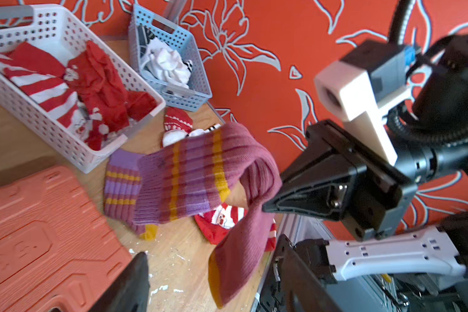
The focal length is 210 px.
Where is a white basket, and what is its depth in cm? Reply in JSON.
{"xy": [56, 33], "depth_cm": 46.8}
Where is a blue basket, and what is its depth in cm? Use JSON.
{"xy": [187, 99], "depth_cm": 59.2}
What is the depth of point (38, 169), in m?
0.34
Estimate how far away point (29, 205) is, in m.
0.27
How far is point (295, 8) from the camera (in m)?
0.58
